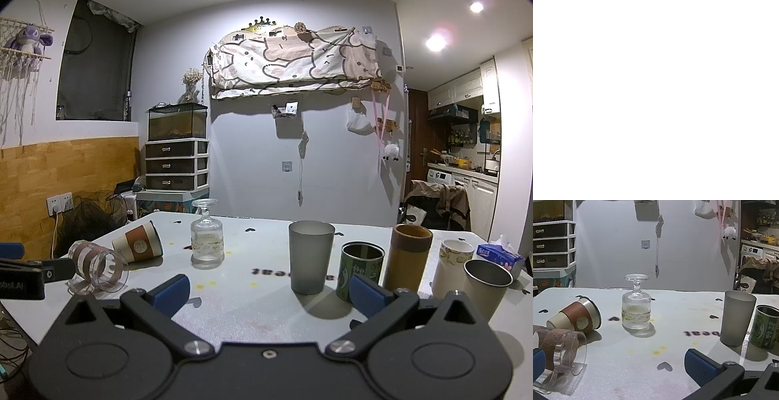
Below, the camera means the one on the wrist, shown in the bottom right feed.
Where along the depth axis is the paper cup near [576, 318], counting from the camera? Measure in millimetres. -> It's about 415 millimetres away.
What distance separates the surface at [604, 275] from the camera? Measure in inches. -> Roughly 54.6 inches from the viewpoint.
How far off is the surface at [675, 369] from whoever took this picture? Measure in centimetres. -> 37.2 centimetres.
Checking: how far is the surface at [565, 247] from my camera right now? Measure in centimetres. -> Roughly 109.9 centimetres from the viewpoint.
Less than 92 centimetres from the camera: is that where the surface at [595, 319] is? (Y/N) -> Y
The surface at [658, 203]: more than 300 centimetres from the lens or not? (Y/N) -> N
